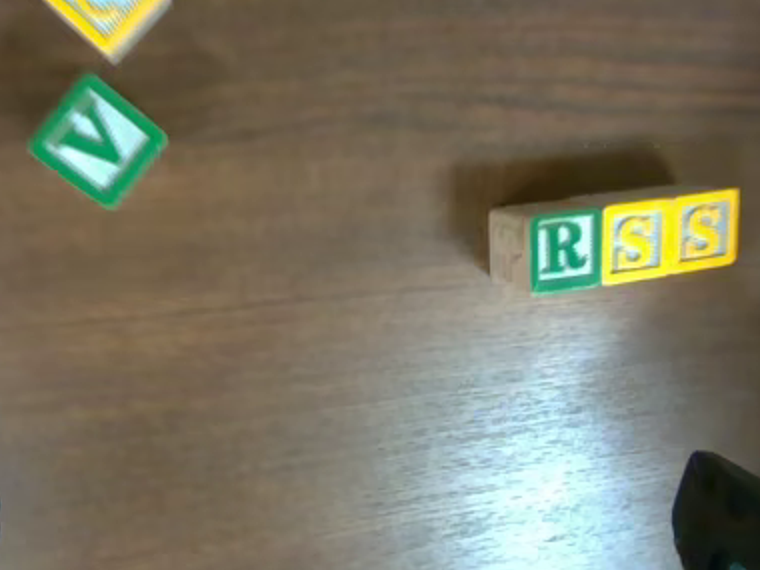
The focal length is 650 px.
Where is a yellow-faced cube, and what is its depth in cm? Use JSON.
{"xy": [641, 221], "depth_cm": 24.6}
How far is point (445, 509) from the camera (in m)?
0.29
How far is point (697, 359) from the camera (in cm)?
30.4
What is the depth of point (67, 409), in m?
0.24
